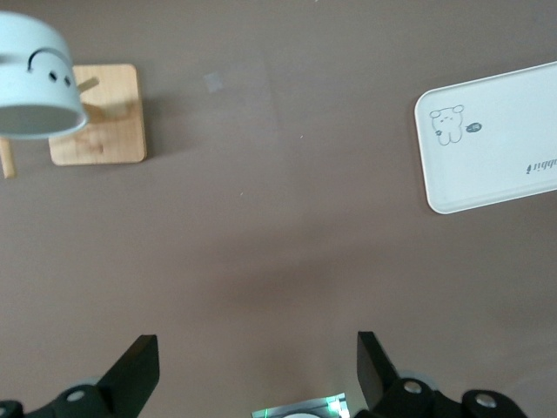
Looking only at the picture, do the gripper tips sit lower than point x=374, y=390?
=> No.
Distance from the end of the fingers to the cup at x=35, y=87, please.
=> Roughly 300 mm.
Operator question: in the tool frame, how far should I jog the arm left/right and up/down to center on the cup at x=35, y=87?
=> Left by 207 mm and up by 161 mm.
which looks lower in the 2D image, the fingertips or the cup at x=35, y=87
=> The fingertips.
